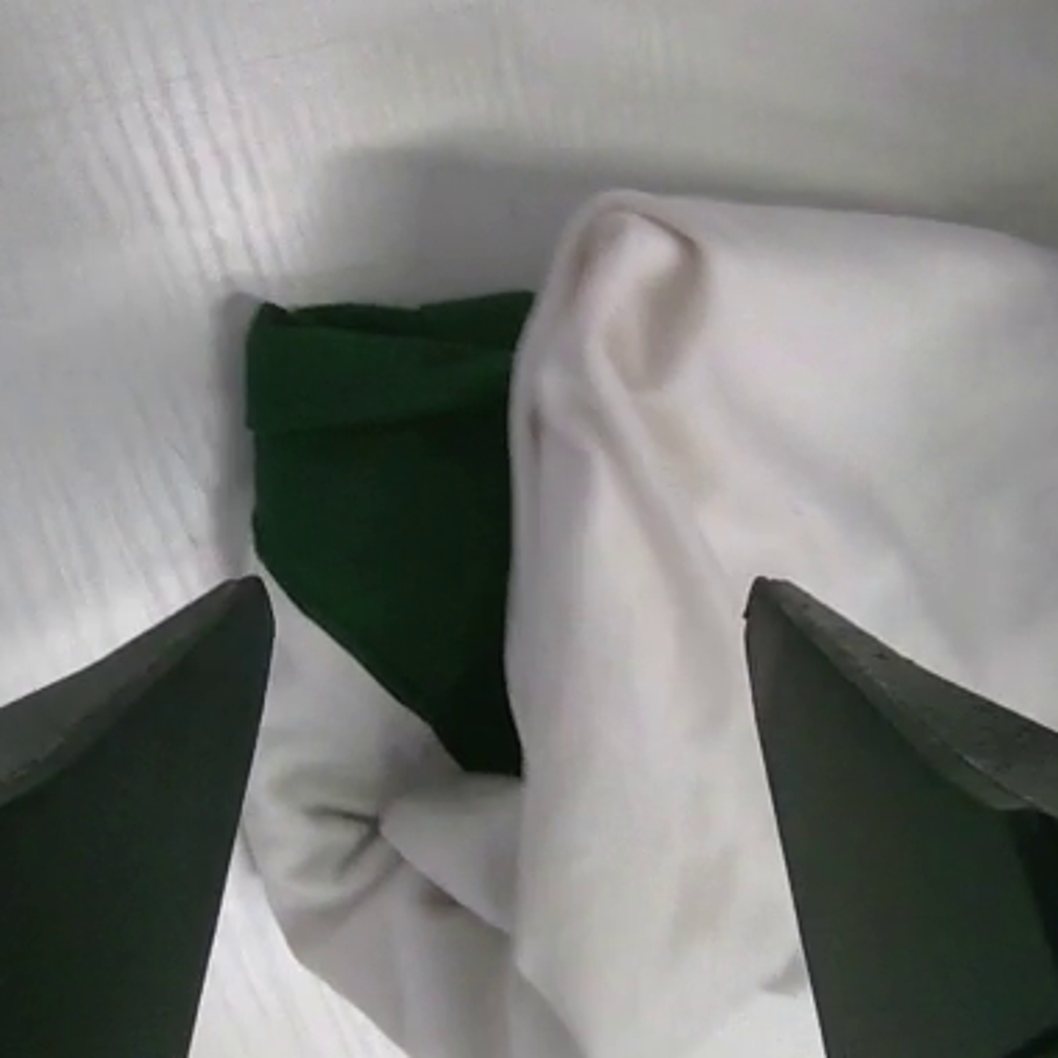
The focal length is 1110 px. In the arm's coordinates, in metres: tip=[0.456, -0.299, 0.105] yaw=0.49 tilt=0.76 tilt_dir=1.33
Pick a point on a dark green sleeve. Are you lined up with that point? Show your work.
Dark green sleeve: at (371, 460)
Going straight down, the gripper lands at: (275, 448)
Error right in the picture: about 0.017 m
Error up in the picture: about -0.004 m
Picture right, in the arm's axes = (cos(yaw), sin(yaw)) = (cos(0.49), sin(0.49)) = (0.882, 0.471)
Picture up, in the arm's axes = (-sin(yaw), cos(yaw)) = (-0.471, 0.882)
Move = error right * picture right + error up * picture up = 0.017 * (0.882, 0.471) + (-0.004) * (-0.471, 0.882) = (0.017, 0.004) m
Goal = tip + move = (0.456, -0.299) + (0.017, 0.004) = (0.473, -0.295) m
Distance to move = sqrt(0.017^2 + 0.004^2) = 0.017 m
Lined up (within 0.02 m)? 0.017 < 0.02, so yes
